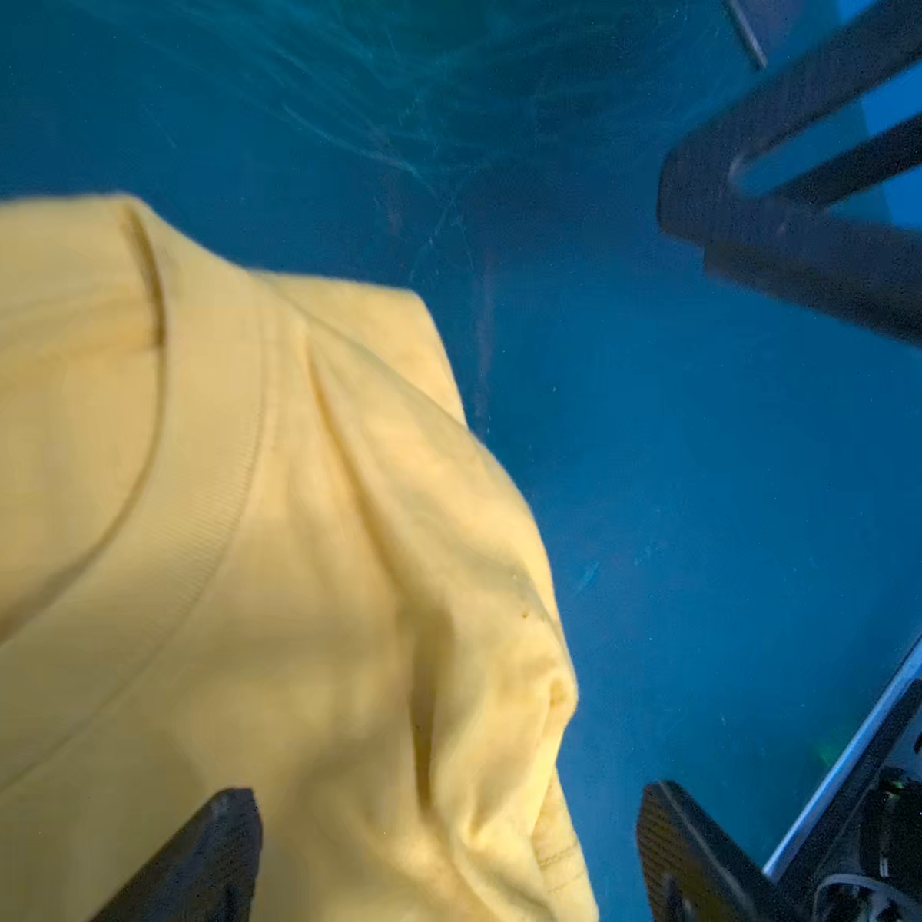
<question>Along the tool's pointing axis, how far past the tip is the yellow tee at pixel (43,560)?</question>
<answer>Approximately 1.8 cm.</answer>
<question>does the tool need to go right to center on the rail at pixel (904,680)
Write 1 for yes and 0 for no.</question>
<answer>1</answer>
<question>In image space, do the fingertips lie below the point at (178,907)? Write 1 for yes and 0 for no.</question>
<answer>0.</answer>
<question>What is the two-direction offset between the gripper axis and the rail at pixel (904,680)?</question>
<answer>Right 25.7 cm, down 14.3 cm.</answer>
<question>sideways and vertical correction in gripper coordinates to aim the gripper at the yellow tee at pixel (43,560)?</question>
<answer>Left 7.9 cm, up 3.0 cm.</answer>
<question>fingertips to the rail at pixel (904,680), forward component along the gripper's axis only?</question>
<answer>Approximately 15.0 cm.</answer>
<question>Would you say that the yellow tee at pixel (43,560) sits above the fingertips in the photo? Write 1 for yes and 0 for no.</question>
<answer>1.</answer>
